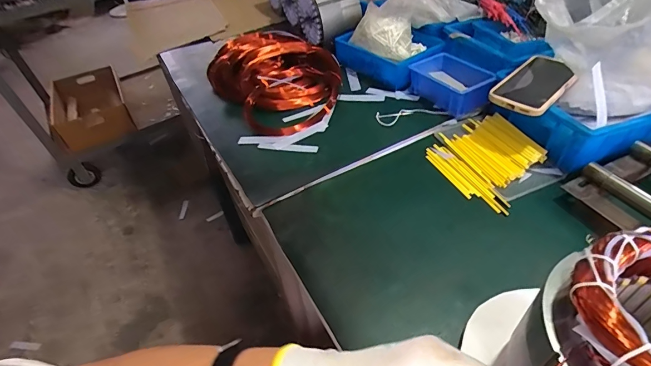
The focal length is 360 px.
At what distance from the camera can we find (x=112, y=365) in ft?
1.03

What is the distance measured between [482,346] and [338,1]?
733mm

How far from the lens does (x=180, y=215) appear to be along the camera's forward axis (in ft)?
5.36

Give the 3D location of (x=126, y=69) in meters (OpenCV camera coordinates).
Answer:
(-1.357, -0.773, 2.489)

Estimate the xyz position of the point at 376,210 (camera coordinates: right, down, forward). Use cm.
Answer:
(7.4, 4.0, 52.6)

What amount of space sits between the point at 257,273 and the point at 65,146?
1.22 meters

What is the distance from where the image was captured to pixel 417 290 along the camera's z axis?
0.44m

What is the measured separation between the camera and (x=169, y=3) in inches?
54.62

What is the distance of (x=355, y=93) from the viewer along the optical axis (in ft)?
2.50

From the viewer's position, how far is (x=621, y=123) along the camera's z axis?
0.50m

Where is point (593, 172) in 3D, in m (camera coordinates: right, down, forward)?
(0.363, -0.015, 0.494)

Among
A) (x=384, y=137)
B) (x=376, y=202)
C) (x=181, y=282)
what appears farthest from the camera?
(x=181, y=282)

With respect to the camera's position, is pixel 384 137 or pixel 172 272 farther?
pixel 172 272

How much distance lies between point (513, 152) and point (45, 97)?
2.52 m

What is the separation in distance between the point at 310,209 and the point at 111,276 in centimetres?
129.3

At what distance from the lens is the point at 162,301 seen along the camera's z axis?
137.4 centimetres

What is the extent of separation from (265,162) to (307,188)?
3.83 inches

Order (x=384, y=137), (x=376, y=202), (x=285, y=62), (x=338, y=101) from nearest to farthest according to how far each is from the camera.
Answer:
(x=376, y=202) → (x=384, y=137) → (x=338, y=101) → (x=285, y=62)

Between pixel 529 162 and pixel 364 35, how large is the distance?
42.3cm

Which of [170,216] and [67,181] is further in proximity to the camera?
[67,181]

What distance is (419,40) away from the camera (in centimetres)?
82.5

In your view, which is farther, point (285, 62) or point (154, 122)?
point (154, 122)

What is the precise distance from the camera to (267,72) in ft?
2.76
